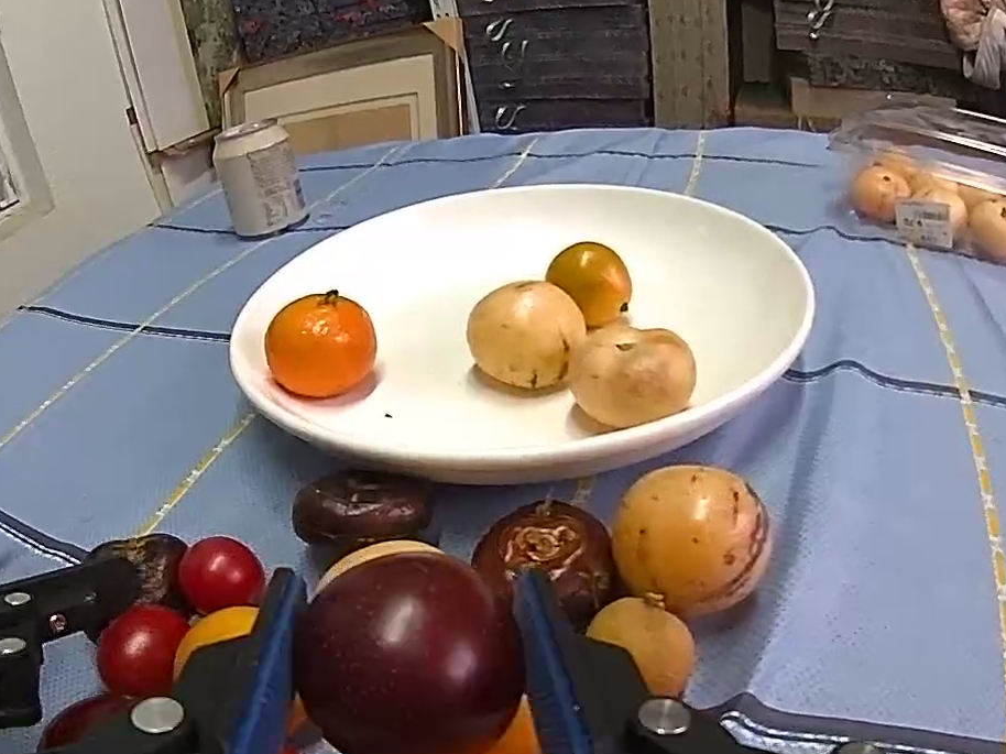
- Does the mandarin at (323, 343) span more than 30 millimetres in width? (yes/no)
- Yes.
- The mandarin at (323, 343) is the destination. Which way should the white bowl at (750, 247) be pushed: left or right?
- Left.
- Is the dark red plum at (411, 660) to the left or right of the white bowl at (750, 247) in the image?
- Left.
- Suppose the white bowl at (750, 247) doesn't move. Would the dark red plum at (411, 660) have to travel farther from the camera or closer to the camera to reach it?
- Farther.
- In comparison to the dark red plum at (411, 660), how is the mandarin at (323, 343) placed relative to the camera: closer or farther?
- Farther.
